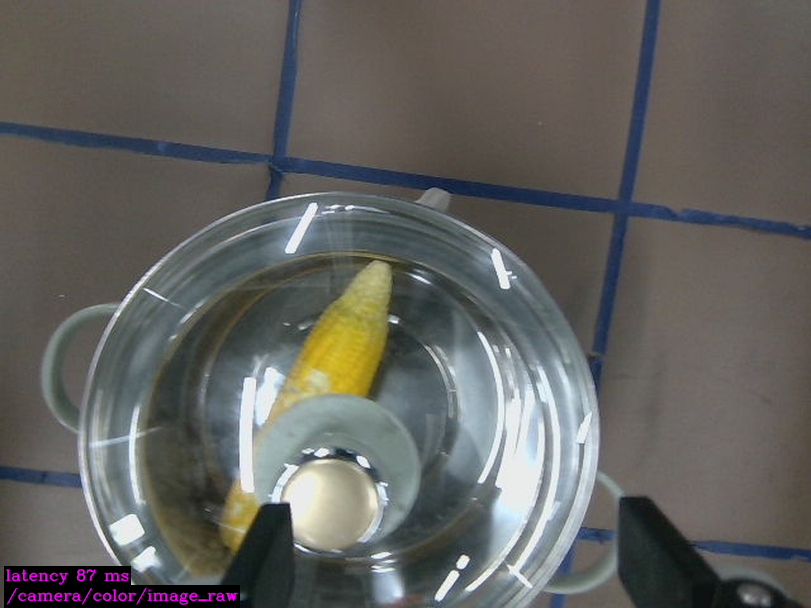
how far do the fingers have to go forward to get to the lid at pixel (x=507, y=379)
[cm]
17.5
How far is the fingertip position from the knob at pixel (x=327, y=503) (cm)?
7.2
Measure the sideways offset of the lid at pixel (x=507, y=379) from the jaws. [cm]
4.3 to the right
